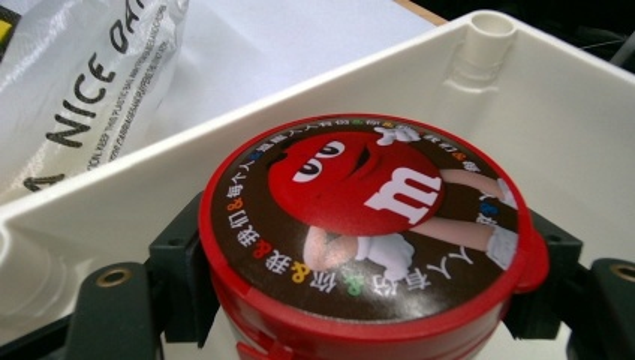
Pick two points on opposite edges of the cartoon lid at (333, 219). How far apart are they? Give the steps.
Actual size ≈ 6.1 cm
Edge pixels: (210, 219), (517, 219)
Apparent size = 517 - 210 = 307 px
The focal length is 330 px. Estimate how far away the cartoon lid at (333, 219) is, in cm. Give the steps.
Distance = focal length × actual size / apparent size = 330 × 6.1 / 307 = 6.6 cm
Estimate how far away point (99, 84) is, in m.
0.15
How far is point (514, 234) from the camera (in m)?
0.06
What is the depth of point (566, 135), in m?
0.12
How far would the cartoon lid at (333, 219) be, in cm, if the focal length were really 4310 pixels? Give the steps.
Distance = focal length × actual size / apparent size = 4310 × 6.1 / 307 = 85.6 cm
